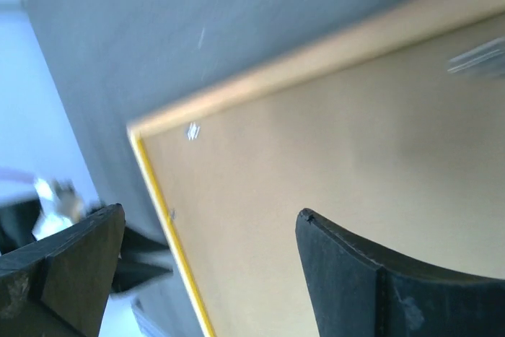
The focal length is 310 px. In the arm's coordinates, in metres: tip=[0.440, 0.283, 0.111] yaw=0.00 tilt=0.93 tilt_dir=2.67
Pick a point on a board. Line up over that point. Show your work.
Board: at (345, 159)
Going straight down, the gripper lands at: (322, 158)
Gap right in the image: about 0.015 m
Gap up in the image: about 0.006 m
Image right, in the arm's axes = (cos(yaw), sin(yaw)) = (cos(0.00), sin(0.00)) = (1.000, 0.000)
Image up, in the arm's axes = (-sin(yaw), cos(yaw)) = (0.000, 1.000)
Move = gap right * image right + gap up * image up = 0.015 * (1.000, 0.000) + 0.006 * (0.000, 1.000) = (0.015, 0.006) m
Goal = tip + move = (0.440, 0.283) + (0.015, 0.006) = (0.455, 0.289) m
Distance to move = sqrt(0.015^2 + 0.006^2) = 0.016 m
Lined up already (within 0.02 m)? 0.016 < 0.02, so yes
